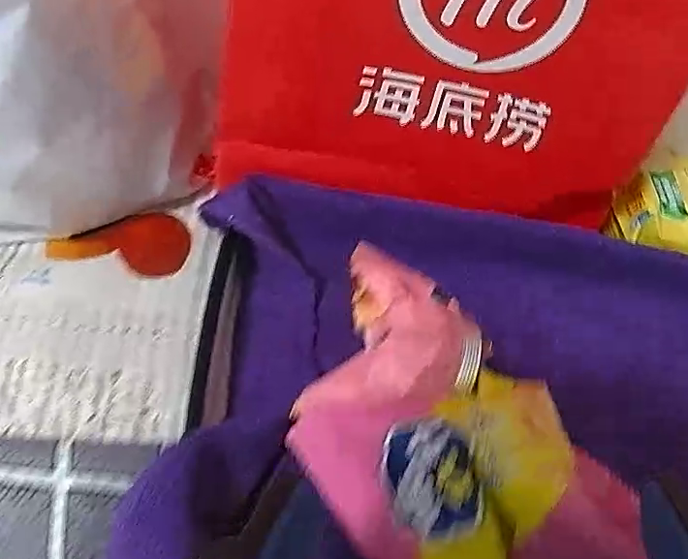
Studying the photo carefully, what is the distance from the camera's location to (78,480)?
201 mm

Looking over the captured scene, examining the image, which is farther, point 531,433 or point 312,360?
point 312,360

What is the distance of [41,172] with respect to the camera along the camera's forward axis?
0.844 feet

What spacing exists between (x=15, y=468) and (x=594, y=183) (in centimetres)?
30.9

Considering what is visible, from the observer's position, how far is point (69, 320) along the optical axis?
263mm

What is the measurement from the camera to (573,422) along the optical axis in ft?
0.85

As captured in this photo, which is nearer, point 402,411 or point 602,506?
point 602,506

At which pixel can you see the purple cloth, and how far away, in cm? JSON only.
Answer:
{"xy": [588, 317], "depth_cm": 31.1}

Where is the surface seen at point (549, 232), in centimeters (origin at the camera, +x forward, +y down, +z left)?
(31.2, -2.7, -11.2)

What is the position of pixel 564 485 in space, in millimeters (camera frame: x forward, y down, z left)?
(155, 59, -62)

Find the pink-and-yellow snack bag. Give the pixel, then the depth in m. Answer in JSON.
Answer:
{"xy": [453, 481], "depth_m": 0.157}

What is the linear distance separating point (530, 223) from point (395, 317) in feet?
0.43

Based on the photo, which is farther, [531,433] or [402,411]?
[402,411]

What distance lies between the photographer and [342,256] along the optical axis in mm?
306

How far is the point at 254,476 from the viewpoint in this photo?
0.21m

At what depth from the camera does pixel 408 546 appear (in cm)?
16.3

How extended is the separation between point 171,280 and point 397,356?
0.14 metres

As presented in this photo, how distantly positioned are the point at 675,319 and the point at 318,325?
21.5cm

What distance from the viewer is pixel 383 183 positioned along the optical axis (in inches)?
12.21
